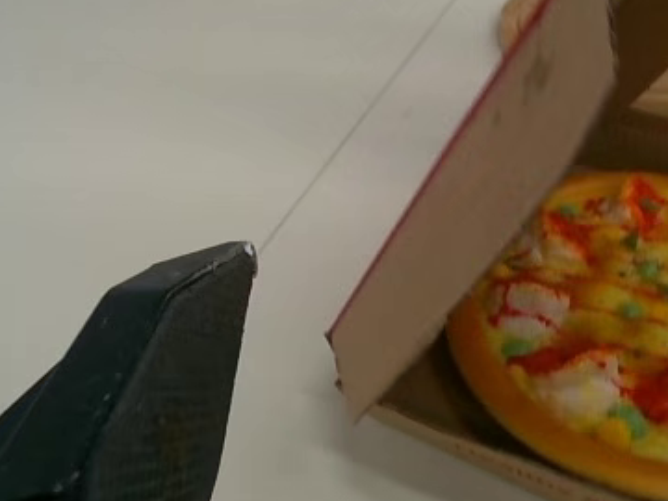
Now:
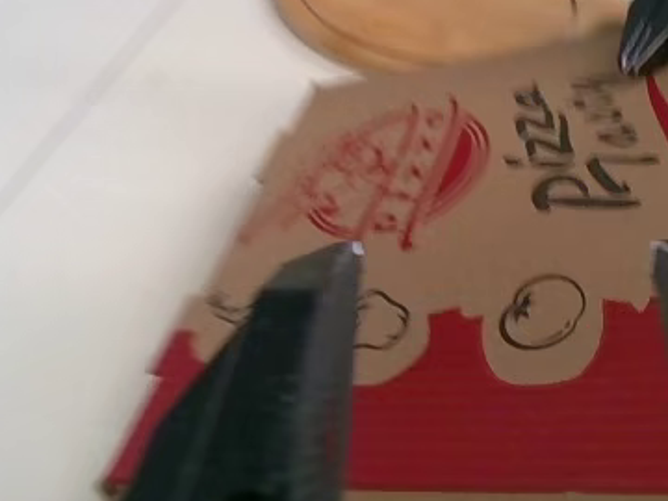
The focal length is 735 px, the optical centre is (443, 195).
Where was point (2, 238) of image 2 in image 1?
[297, 232]
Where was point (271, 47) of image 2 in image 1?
hidden
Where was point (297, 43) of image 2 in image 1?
hidden
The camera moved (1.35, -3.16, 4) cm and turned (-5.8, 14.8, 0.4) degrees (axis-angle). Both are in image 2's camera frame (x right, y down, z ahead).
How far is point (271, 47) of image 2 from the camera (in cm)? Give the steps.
Match in image 1: hidden, so can't triangulate
Estimated depth ~ 38.9 cm
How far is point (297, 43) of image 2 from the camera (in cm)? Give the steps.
Match in image 1: hidden, so can't triangulate
Estimated depth ~ 39.6 cm
